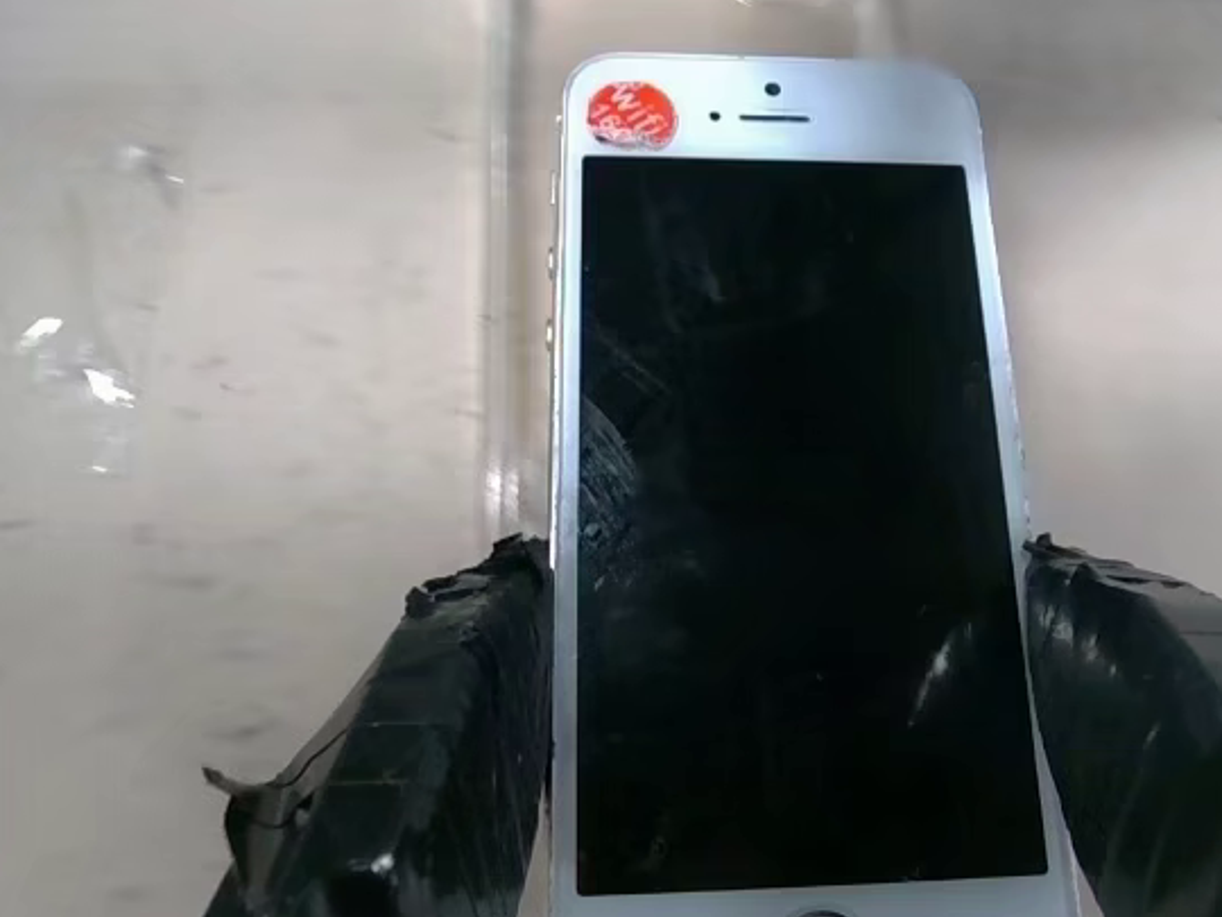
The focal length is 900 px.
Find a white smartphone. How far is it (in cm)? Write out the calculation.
Location: (786, 560)
Opposite edges: (553, 554), (1021, 554)
Size in pixels = 1021 - 553 = 468 px
Real size ≈ 5.3 cm
Depth = focal length * real size / size in pixels = 900 * 5.3 / 468 = 10.2 cm
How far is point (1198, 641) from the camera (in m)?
0.069
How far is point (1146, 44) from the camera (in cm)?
13.5
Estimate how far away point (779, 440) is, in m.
0.105
